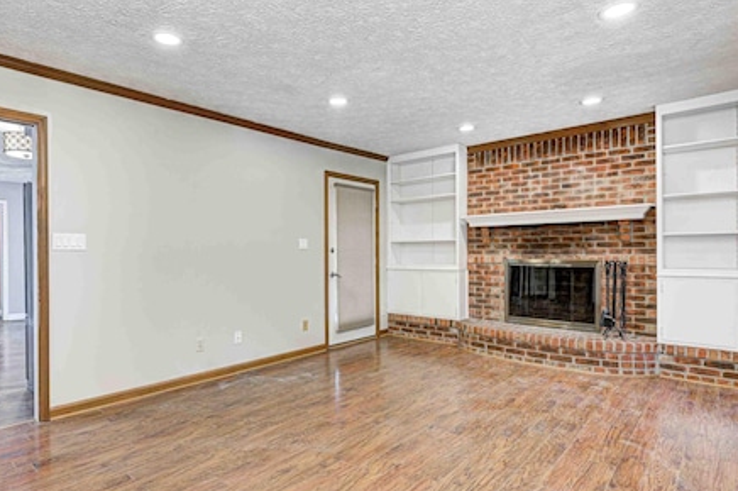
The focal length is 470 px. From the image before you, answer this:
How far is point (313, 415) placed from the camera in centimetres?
334

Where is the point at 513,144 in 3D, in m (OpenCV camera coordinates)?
(1.66, -1.17, 5.68)

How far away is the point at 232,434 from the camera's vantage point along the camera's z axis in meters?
2.97

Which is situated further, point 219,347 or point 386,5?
point 219,347

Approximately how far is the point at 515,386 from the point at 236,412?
92.9 inches

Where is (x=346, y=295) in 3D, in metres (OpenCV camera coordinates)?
(-0.30, 0.62, 5.77)

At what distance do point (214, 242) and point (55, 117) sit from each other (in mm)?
1599

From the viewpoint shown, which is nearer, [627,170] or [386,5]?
[386,5]

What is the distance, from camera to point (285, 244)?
499 centimetres

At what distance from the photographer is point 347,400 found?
12.1 feet

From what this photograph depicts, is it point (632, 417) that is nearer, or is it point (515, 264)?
point (632, 417)

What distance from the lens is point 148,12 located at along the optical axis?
246 centimetres

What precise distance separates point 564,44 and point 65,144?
11.3 feet

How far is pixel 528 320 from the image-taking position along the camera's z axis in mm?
5503

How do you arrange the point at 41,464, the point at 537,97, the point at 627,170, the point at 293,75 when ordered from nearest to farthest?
the point at 41,464 → the point at 293,75 → the point at 537,97 → the point at 627,170

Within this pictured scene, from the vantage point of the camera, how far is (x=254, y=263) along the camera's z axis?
465 centimetres

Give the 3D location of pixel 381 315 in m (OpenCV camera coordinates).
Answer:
(0.15, 0.95, 6.36)

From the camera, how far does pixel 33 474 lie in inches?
92.3

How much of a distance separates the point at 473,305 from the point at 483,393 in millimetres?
2104

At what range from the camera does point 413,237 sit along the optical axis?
6357 mm

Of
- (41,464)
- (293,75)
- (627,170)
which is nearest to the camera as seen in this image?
(41,464)

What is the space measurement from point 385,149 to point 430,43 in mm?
3038

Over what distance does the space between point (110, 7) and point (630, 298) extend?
5.00 m
